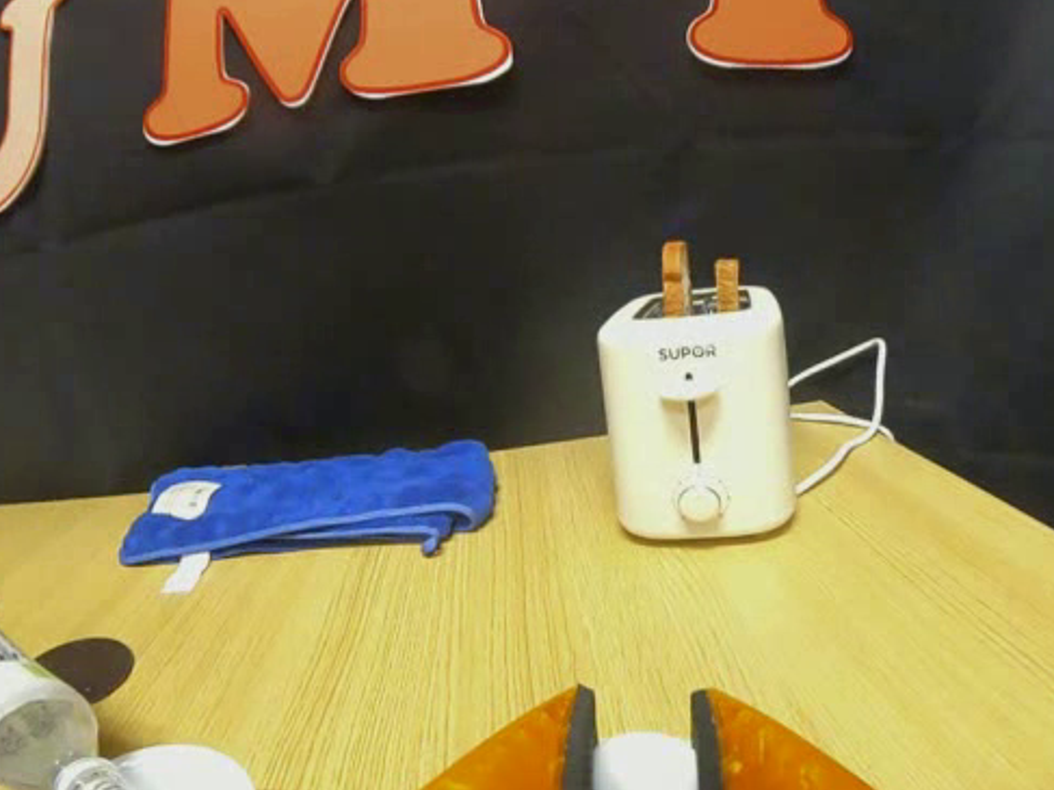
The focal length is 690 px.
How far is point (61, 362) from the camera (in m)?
0.59
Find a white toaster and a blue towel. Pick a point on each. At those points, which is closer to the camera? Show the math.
White toaster: at (689, 366), depth: about 42.9 cm
Blue towel: at (412, 496), depth: about 54.3 cm
Comparison: 42.9 < 54.3
Closer: white toaster
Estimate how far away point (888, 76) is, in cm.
60.7
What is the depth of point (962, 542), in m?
0.40
